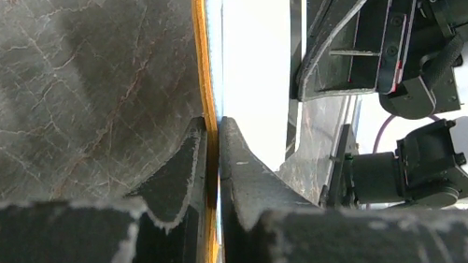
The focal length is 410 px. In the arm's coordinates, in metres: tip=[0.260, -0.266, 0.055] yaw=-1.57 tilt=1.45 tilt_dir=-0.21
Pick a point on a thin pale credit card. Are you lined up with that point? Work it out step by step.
Thin pale credit card: at (256, 65)
Where the gripper would land if it went straight down: (113, 146)
Gap right in the picture ≈ 0.008 m
Gap up in the picture ≈ 0.024 m
Picture right, in the arm's axes = (cos(yaw), sin(yaw)) = (cos(-1.57), sin(-1.57)) = (0.001, -1.000)
Picture up, in the arm's axes = (-sin(yaw), cos(yaw)) = (1.000, 0.001)
Move = gap right × picture right + gap up × picture up = 0.008 × (0.001, -1.000) + 0.024 × (1.000, 0.001) = (0.024, -0.008) m
New position = tip + move = (0.260, -0.266) + (0.024, -0.008) = (0.284, -0.274) m
Length of the move = √(0.024² + (-0.008)²) = 0.025 m
Lined up (within 0.02 m)? 0.025 ≥ 0.02, so no
